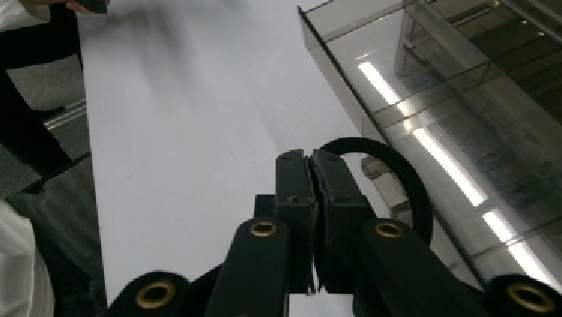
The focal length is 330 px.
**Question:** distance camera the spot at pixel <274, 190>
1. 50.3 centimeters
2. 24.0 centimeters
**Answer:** 2

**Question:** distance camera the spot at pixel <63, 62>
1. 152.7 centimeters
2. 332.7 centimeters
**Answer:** 1

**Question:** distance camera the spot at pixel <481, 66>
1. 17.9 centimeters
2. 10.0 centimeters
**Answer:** 1

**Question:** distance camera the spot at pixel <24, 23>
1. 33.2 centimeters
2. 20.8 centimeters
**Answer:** 1

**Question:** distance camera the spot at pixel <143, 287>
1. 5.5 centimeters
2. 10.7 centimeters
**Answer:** 1

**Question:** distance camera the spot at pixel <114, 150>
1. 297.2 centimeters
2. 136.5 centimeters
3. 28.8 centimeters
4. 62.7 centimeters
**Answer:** 3

